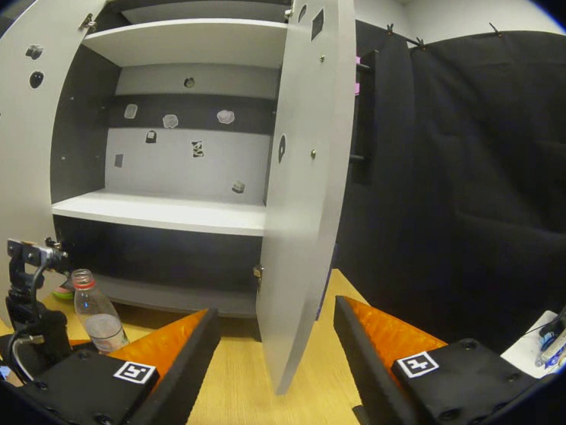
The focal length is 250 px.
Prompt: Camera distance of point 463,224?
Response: 75.8 cm

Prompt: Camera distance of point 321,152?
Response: 18.2 cm

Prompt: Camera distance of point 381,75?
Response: 87.1 cm

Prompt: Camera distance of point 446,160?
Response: 82.7 cm

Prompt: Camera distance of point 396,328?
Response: 10.0 cm

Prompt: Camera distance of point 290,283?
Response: 24.8 cm

